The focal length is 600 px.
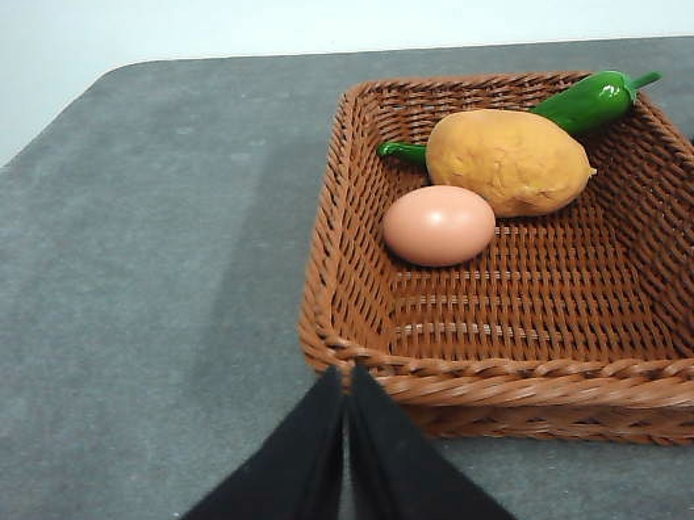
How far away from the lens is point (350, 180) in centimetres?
31.8

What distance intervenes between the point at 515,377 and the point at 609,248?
173mm

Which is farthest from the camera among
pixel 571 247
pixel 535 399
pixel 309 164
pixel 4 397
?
pixel 309 164

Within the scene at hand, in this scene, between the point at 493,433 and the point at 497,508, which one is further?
the point at 493,433

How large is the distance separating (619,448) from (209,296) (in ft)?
0.702

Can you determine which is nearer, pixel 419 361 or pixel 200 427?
pixel 419 361

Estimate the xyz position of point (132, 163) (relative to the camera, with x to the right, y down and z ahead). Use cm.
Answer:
(-17.2, -7.8, 47.6)

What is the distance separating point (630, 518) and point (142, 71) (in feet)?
2.145

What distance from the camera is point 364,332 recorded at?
260 millimetres

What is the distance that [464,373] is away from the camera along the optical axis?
0.647 feet

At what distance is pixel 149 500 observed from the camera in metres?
0.233

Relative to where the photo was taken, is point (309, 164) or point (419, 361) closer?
point (419, 361)

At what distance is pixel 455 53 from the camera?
67.6cm

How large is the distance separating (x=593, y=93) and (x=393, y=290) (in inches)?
7.20

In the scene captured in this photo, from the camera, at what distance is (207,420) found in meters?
0.263

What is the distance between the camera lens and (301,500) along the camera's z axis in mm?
78

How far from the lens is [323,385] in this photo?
11.2cm

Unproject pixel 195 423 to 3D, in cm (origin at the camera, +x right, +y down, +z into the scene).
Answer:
(-6.6, 7.1, 26.2)

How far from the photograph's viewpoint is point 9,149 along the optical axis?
0.756m

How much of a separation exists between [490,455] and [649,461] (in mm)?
61

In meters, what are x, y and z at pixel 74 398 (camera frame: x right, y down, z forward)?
(-0.125, 0.064, 0.278)

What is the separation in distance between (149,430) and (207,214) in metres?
0.180

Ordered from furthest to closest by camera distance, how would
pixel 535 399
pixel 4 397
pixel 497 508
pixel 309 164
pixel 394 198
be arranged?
pixel 309 164, pixel 394 198, pixel 4 397, pixel 535 399, pixel 497 508
